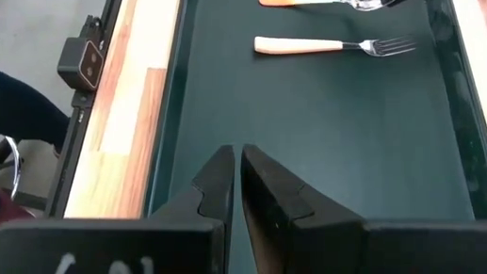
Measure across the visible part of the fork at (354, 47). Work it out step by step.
True size ~ 21.2 cm
Opposite edges: (254, 47), (415, 47)
Size in pixels = 415 - 254 = 161 px
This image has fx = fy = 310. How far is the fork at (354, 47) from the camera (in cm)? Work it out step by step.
Distance from the camera = focal length * true size / size in pixels = 310 * 21.2 / 161 = 40.8 cm
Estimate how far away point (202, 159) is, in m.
0.337
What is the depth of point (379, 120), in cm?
35.3
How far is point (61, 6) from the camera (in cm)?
149.9
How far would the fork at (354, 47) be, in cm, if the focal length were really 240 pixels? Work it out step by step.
Distance from the camera = focal length * true size / size in pixels = 240 * 21.2 / 161 = 31.6 cm
